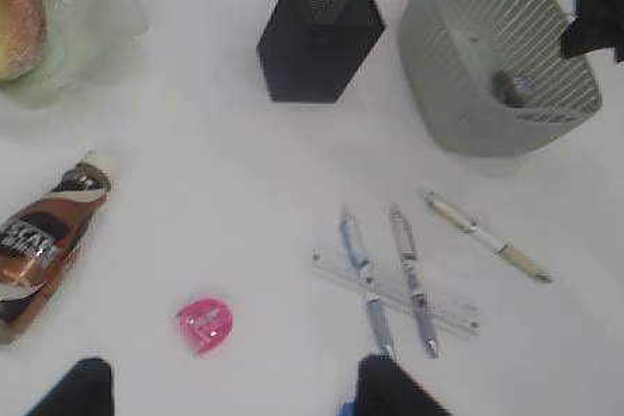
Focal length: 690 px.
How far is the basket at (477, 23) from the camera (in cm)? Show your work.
Actual size ≈ 18.1 cm
Edge pixels: (412, 88), (563, 14)
Size in pixels = √((563 - 412)² + (88 - 14)²) = 168 px
Distance from the camera = focal length · actual size / size in pixels = 690 · 18.1 / 168 = 74.3 cm
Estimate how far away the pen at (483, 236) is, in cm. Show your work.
Actual size ≈ 14.3 cm
Edge pixels: (423, 194), (550, 282)
Size in pixels = √((550 - 423)² + (282 - 194)²) = 155 px
Distance from the camera = focal length · actual size / size in pixels = 690 · 14.3 / 155 = 63.7 cm
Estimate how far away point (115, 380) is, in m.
0.499
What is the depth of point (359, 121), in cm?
69.2
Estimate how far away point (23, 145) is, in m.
0.571
